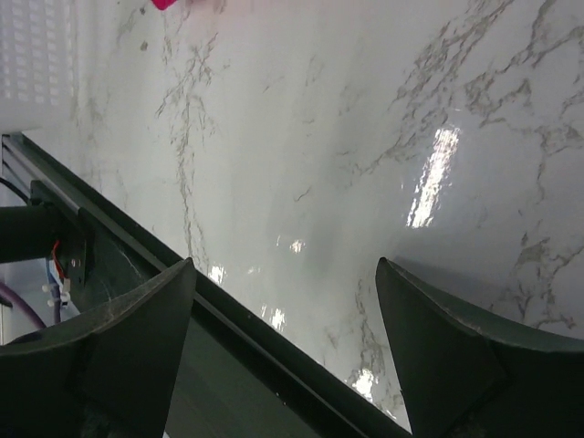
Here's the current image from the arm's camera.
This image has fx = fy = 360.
What's the camera depth reading for the point at x=464, y=314? Answer in centimeters. Answer: Its depth is about 8.9 centimetres.
Can you estimate how far the point at x=201, y=414 is from the point at x=99, y=337? Answer in centimeters. Answer: It's about 21.2 centimetres.
How far away does the point at x=156, y=201 sit from the point where this was shot? Answer in centimeters. Answer: 27.7 centimetres, roughly.
Depth-wise, the point at x=201, y=414 or the point at x=302, y=343: which comes first? Answer: The nearer one is the point at x=302, y=343.
does the camera sit more than 30 centimetres from the point at x=346, y=332
Answer yes or no. Answer: No.
I'm trying to figure out if the point at x=99, y=337 or the point at x=380, y=212 is closer to the camera. Which? Answer: The point at x=99, y=337 is closest.
If you stretched a string from the point at x=464, y=314 straight to the point at x=346, y=332, how long would it be? Answer in centimeters. Answer: 8.7 centimetres
Roughly how far is the point at x=380, y=212 from the point at x=156, y=201 in the actual scene? Answer in centimeters. Answer: Best guess: 19.0 centimetres.
